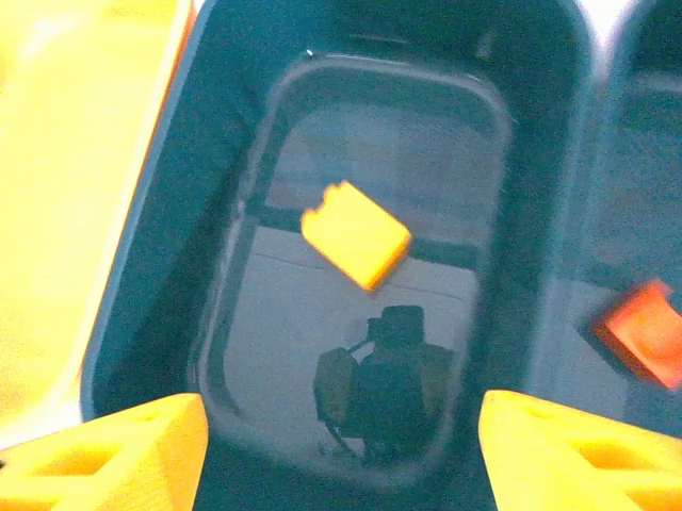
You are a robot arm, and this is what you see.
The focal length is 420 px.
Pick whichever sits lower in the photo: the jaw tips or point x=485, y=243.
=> The jaw tips.
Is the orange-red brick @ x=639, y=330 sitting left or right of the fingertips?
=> Right.
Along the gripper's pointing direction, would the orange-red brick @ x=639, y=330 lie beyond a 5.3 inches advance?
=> No.
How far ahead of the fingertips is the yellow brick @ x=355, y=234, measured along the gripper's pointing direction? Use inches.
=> 4.1 inches.
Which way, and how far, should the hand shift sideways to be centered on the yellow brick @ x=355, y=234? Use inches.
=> 0.3 inches to the right.
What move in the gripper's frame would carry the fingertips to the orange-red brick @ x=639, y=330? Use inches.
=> 5.0 inches to the right, 1.3 inches down, 3.1 inches forward.
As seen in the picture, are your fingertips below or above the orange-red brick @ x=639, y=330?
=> Below.
